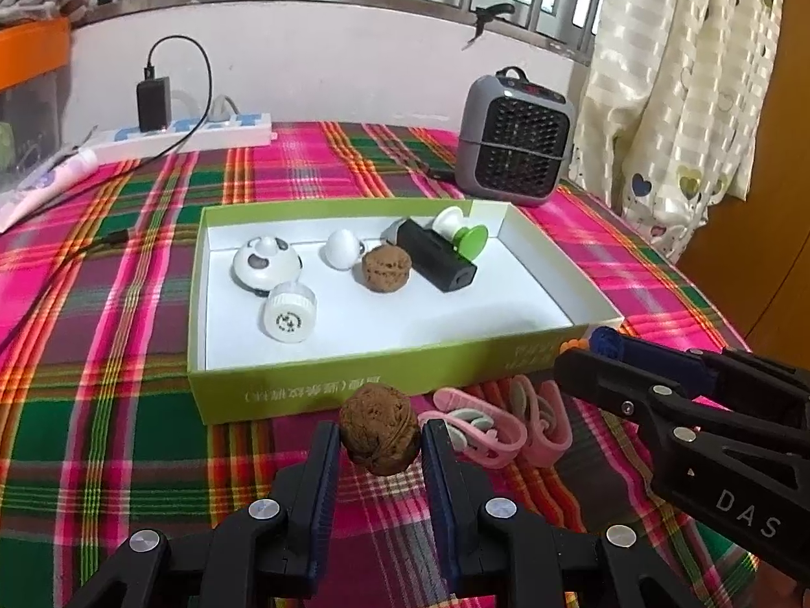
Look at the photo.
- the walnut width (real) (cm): 2
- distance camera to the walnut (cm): 11
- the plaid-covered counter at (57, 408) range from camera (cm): 15
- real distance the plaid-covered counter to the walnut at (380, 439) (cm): 17
